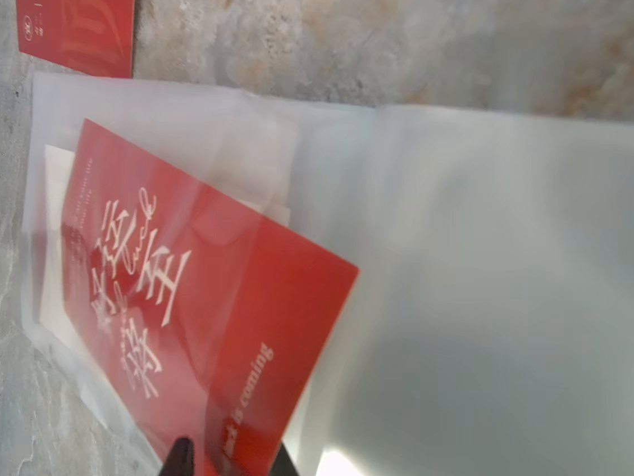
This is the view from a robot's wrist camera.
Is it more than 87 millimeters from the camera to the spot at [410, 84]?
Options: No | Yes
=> Yes
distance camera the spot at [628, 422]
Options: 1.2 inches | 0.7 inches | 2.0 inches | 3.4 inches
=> 3.4 inches
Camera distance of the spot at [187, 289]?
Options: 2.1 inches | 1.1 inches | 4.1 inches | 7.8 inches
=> 4.1 inches
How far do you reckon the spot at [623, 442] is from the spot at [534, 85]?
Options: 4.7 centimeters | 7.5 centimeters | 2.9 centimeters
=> 7.5 centimeters
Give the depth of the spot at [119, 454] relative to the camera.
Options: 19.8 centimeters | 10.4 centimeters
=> 19.8 centimeters
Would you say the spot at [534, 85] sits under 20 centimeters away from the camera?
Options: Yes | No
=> Yes
